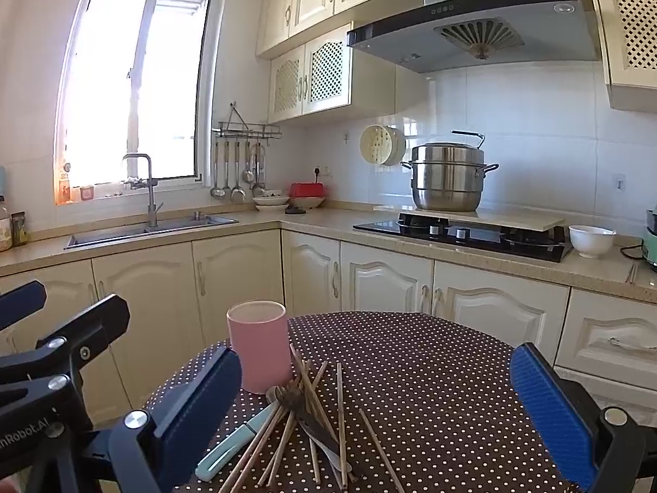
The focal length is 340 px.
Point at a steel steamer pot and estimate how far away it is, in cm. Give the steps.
Pixel: (448, 176)
Opposite edges: (412, 191), (484, 162)
Apparent size = √((484 - 412)² + (191 - 162)²) = 78 px
Actual size ≈ 29.1 cm
Distance = focal length · actual size / apparent size = 340 · 29.1 / 78 = 126.8 cm
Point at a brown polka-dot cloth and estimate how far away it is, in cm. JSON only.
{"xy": [487, 491], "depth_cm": 25.6}
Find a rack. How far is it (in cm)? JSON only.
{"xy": [236, 129], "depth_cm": 177.0}
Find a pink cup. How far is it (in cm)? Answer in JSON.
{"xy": [257, 324], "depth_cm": 39.7}
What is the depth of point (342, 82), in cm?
146.8
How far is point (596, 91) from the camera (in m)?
1.003
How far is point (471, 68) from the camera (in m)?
1.348
